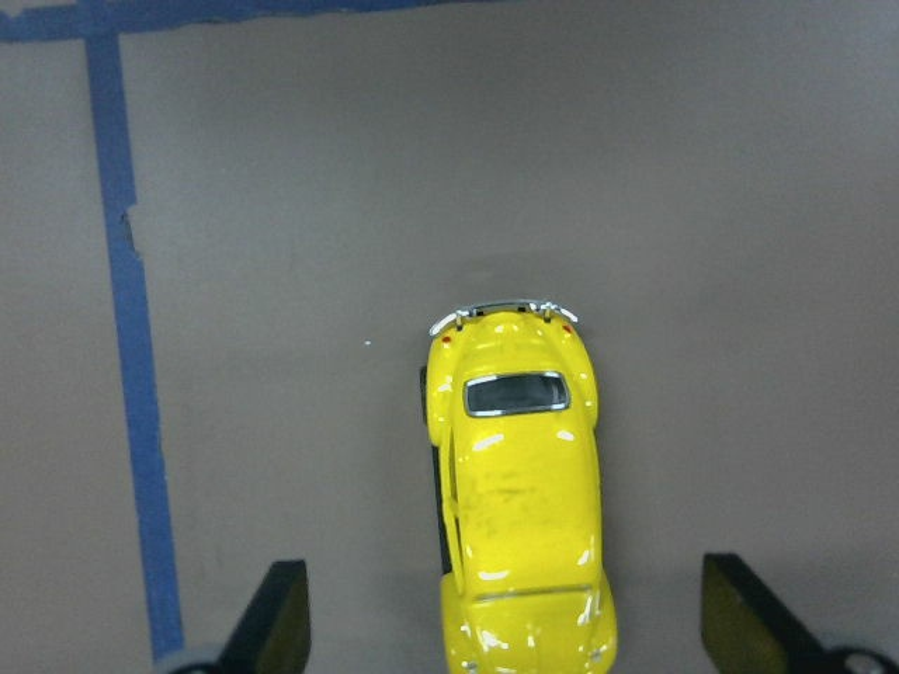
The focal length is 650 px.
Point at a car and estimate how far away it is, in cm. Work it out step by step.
Pixel: (510, 392)
Edge pixels: (437, 495), (600, 483)
Size in the image = √((600 − 437)² + (495 − 483)²) = 163 px
Actual size ≈ 4.2 cm
Distance from the camera = focal length × actual size / size in the image = 650 × 4.2 / 163 = 16.7 cm
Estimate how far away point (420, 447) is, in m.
0.193
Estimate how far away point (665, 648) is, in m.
0.196
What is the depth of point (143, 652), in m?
0.195
